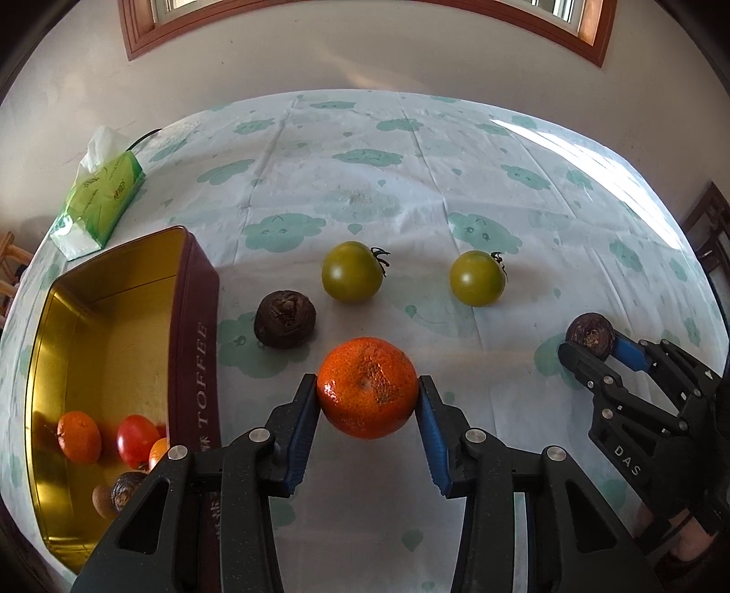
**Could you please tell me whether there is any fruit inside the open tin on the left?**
Yes, there is fruit inside the open tin.

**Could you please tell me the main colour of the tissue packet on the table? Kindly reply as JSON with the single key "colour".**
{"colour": "green"}

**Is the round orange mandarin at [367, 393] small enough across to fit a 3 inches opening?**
Yep

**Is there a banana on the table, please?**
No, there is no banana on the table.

